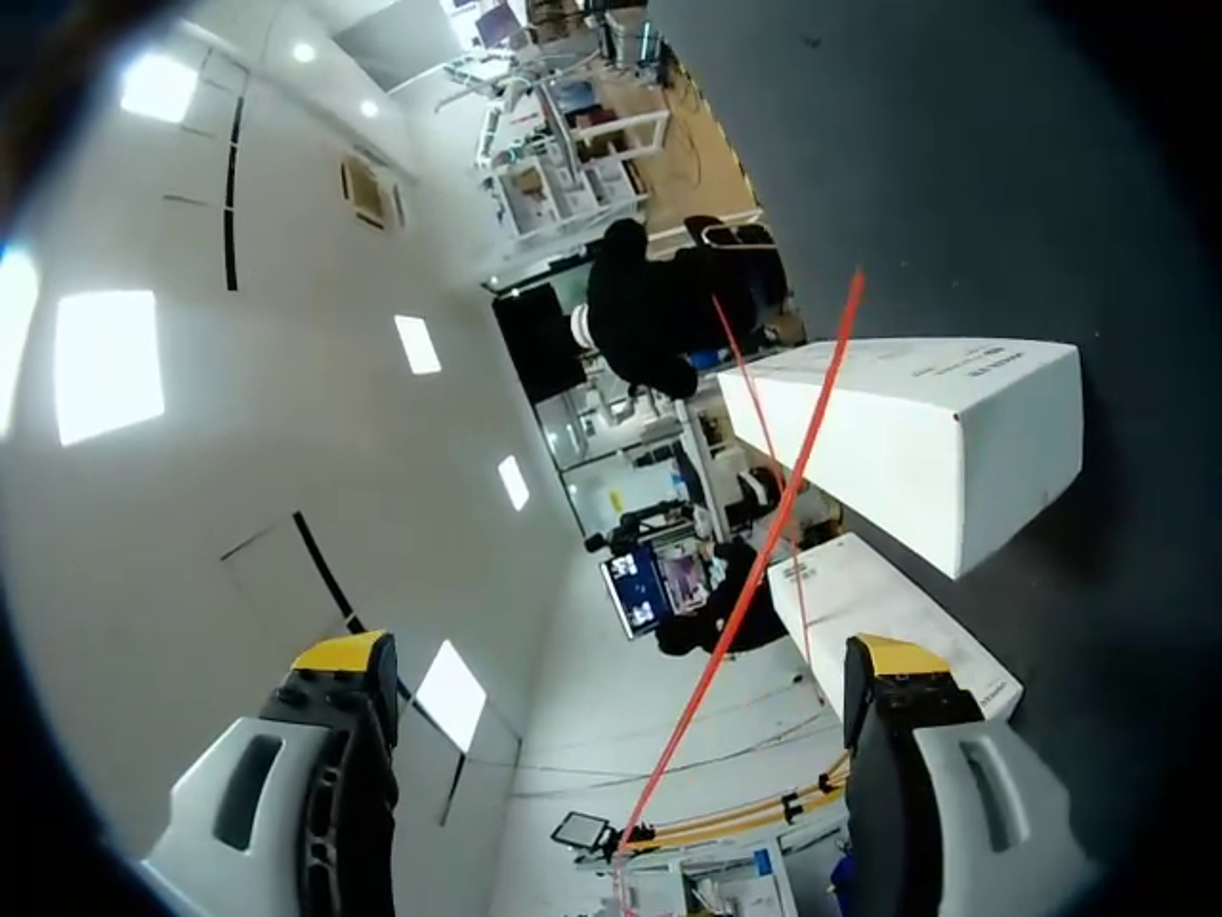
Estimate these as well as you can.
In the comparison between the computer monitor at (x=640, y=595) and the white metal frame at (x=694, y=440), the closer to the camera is the white metal frame.
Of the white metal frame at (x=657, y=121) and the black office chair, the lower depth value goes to the black office chair.
